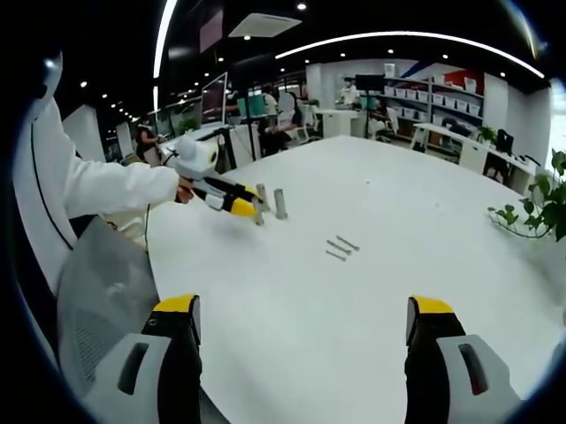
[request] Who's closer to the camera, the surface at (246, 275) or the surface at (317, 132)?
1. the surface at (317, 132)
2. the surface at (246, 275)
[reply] 2
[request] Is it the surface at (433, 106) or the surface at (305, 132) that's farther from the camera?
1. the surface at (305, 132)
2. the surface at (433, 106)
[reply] 2
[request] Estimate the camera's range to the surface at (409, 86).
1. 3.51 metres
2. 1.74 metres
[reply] 1
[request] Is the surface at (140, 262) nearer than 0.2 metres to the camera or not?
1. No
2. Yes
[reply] 1
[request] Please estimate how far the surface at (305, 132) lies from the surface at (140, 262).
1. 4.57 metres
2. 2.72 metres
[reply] 2
